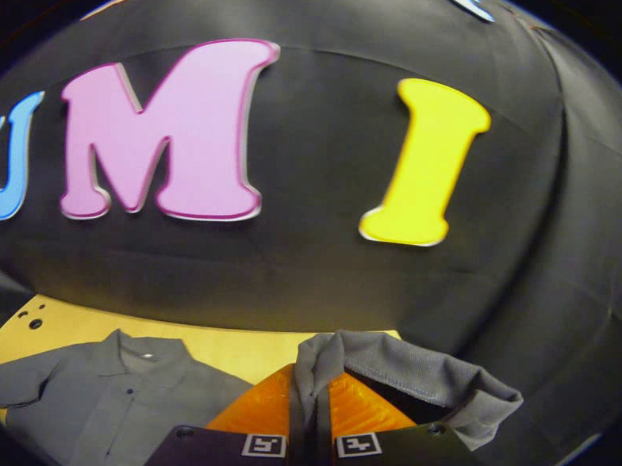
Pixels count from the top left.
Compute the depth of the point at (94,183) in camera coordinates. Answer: About 29.5cm
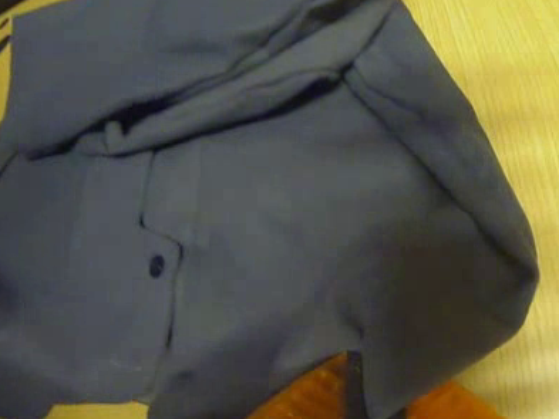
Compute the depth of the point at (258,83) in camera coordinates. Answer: About 24.5cm
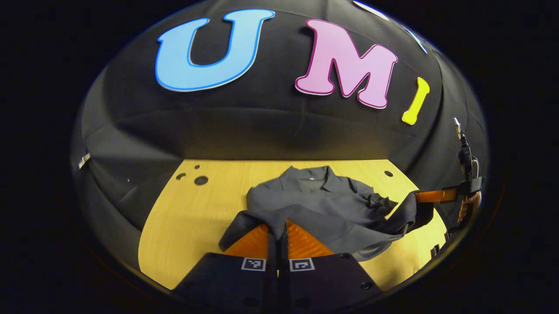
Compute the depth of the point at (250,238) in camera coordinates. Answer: About 9.9cm
